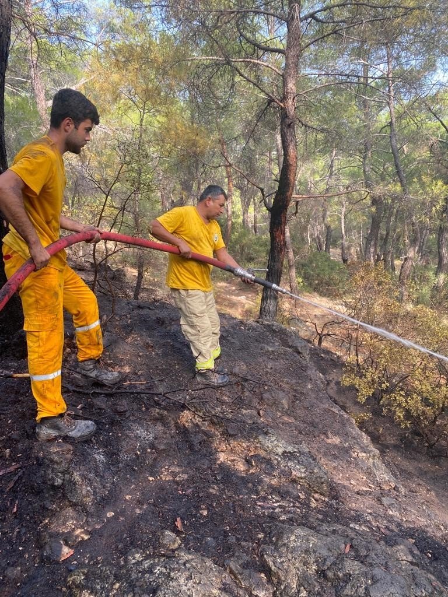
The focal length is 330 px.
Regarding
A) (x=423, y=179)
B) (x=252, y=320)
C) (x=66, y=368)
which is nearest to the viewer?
(x=66, y=368)

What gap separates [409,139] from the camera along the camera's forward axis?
13.5 metres

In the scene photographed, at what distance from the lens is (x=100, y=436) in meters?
2.30

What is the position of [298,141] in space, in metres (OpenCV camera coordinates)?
(1.96, -4.13, 8.75)

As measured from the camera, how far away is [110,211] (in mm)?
8102

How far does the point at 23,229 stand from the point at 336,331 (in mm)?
10671

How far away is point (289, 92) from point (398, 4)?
6.79 feet

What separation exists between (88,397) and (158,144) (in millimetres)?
8795

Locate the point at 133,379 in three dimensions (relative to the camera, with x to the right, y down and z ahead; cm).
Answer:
(-85, 77, 315)

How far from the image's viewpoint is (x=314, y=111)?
870 centimetres

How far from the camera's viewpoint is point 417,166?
15398mm

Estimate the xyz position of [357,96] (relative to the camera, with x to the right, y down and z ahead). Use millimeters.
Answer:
(2812, -4245, 6977)

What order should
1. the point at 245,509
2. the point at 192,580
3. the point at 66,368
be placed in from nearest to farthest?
1. the point at 192,580
2. the point at 245,509
3. the point at 66,368

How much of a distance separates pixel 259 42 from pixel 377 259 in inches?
551

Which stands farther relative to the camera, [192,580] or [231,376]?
[231,376]

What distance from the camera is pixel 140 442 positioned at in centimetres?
237

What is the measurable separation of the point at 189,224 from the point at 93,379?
5.32 feet

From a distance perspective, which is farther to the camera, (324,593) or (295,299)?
(295,299)

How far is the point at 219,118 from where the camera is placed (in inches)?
366

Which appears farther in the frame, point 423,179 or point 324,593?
point 423,179

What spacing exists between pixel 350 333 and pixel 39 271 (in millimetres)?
7072

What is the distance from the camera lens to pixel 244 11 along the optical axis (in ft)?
17.8

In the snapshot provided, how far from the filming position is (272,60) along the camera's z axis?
844 cm
